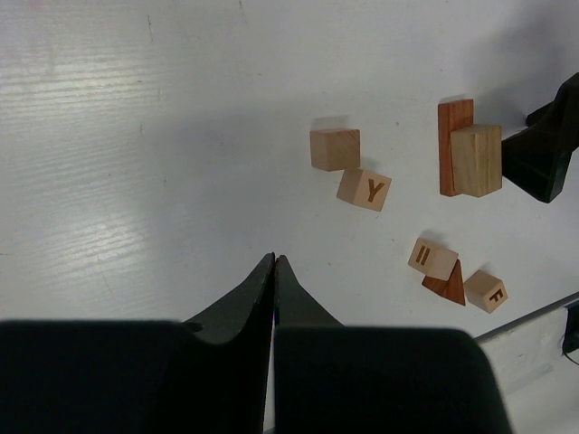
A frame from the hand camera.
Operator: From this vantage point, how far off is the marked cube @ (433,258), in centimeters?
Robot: The depth is 34.3 centimeters.
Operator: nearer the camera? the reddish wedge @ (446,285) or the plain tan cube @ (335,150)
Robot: the plain tan cube
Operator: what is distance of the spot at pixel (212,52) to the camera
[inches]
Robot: Somewhere near 9.8 inches.
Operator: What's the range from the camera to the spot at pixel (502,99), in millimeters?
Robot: The depth is 354 millimeters.
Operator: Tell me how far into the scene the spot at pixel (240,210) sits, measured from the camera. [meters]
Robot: 0.288 meters.
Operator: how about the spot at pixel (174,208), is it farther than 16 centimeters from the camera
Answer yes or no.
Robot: Yes.
